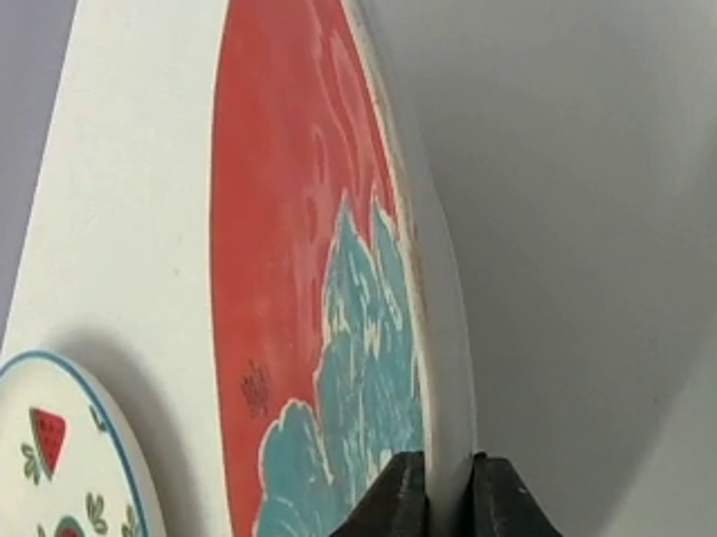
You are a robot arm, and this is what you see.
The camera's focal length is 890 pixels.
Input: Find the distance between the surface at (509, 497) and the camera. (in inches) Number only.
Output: 4.6
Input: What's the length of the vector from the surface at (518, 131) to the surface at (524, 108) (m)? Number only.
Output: 0.006
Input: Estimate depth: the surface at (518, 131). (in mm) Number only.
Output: 229
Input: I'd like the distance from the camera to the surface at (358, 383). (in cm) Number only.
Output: 18.2
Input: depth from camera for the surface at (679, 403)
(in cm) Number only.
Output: 19.0
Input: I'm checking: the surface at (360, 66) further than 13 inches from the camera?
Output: nope
